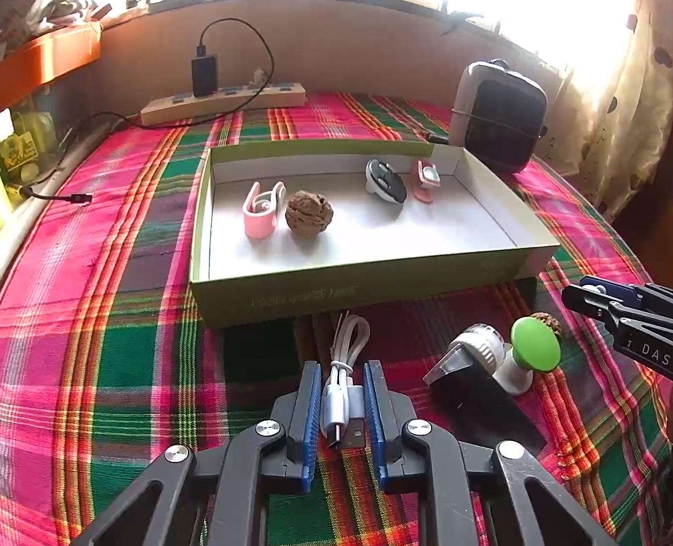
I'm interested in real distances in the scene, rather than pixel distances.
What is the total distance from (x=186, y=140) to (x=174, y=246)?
0.658ft

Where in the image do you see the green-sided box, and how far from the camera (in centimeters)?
[291,294], 14.2 centimeters

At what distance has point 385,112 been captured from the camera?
1.459 ft

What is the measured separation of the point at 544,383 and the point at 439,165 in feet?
0.738

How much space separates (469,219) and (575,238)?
0.162 metres

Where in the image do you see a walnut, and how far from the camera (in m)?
[308,213], 0.185 m

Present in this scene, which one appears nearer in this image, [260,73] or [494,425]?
[494,425]

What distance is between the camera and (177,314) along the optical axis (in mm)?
150

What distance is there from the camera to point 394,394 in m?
0.093

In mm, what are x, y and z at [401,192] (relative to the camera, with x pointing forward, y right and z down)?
(234, 53, -66)

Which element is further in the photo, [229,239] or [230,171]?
[230,171]

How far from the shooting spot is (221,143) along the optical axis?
0.981 feet

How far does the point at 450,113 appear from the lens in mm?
526

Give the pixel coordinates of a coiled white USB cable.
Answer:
(341,392)

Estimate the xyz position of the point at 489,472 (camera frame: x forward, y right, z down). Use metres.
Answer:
(0.057, 0.040, 0.051)

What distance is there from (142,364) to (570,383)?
0.842 ft

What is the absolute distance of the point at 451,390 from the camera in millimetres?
120

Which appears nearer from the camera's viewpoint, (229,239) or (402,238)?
(229,239)

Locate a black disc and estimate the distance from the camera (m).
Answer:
(386,181), 0.228 m

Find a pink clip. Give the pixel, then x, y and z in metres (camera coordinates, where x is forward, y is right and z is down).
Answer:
[263, 209], at (0.199, -0.050, -0.044)

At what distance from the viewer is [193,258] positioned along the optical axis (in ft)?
0.430

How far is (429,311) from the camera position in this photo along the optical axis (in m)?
0.170
